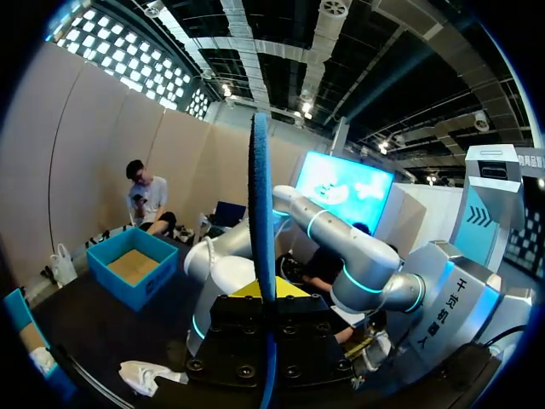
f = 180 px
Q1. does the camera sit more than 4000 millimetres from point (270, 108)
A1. Yes

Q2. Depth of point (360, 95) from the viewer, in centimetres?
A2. 394.8 centimetres

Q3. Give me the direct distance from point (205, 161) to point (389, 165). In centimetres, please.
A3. 751.1 centimetres

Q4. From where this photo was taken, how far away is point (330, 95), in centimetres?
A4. 492.2 centimetres

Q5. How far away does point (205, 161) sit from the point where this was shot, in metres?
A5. 2.623 metres

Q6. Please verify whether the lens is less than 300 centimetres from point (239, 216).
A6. Yes

